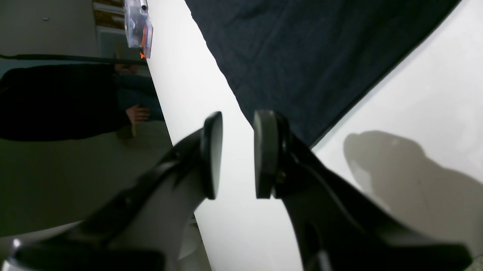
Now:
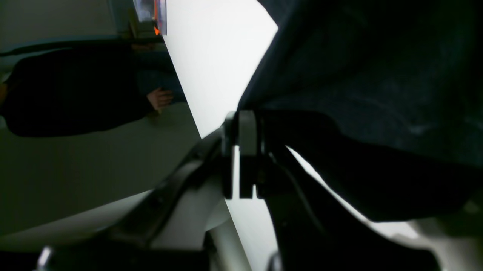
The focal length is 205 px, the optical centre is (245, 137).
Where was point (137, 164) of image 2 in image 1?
[104, 184]
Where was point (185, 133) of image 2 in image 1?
[158, 156]
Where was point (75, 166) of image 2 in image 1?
[36, 184]
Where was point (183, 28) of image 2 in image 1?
[163, 51]
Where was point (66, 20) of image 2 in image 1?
[52, 45]
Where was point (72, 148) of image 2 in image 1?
[36, 165]
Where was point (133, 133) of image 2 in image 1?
[104, 153]
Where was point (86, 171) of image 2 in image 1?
[47, 190]
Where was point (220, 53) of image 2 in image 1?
[186, 64]
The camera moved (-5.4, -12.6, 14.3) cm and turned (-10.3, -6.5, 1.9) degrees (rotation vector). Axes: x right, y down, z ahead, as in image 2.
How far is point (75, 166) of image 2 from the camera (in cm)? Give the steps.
Match in image 1: (36, 184)
Lens distortion: too large to triangulate
Depth ≈ 169.7 cm
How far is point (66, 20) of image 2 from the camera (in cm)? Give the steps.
Match in image 1: (52, 45)
Lens distortion: small
Corrected for the turn = (52, 45) rotated by (10.3, 6.5, -1.9) degrees = (73, 15)
Parallax in x = 73 − 66 = 7 px, too small to triangulate
Depth ≈ 198.3 cm
